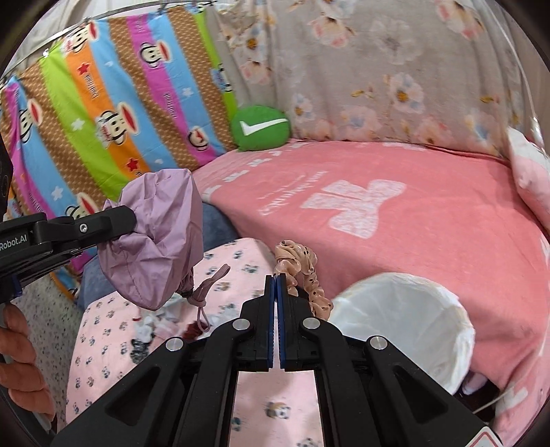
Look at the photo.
depth check: the spot at pixel (x=173, y=342) vs the spot at pixel (x=412, y=184), which is farther
spot at pixel (x=412, y=184)

The spot at pixel (x=109, y=165) vs the spot at pixel (x=202, y=96), which is nearer the lens?
spot at pixel (x=109, y=165)

If I'm looking through this camera, how far away is the spot at pixel (x=122, y=331), in millimeters?
386

Please tell me the depth of the spot at pixel (x=145, y=332) as seen from the camera. I need it in millimeters.
334

Estimate the distance that separates the spot at pixel (x=122, y=331) and the spot at pixel (x=145, y=332). I need it in millimeters.
140

What's the spatial distance between the spot at pixel (x=173, y=342) and the spot at pixel (x=313, y=161), in millimeters?
840

